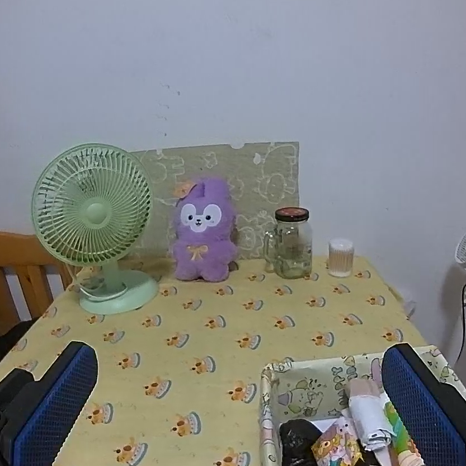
Q1. Which is nearest the camera out of the fabric box seen at (307, 389) and the purple plush toy?
[A] the fabric box
[B] the purple plush toy
A1. A

Q2. What is the distance between the camera and the green desk fan?
[A] 0.520 metres
[B] 0.853 metres
A2. A

Q3. For a two-finger grasp, how wide is the purple plush toy?
[A] 0.123 metres
[B] 0.237 metres
[C] 0.458 metres
A3. A

Q4. I'd like the real length of the purple plush toy, please.
[A] 0.461 metres
[B] 0.223 metres
A4. B

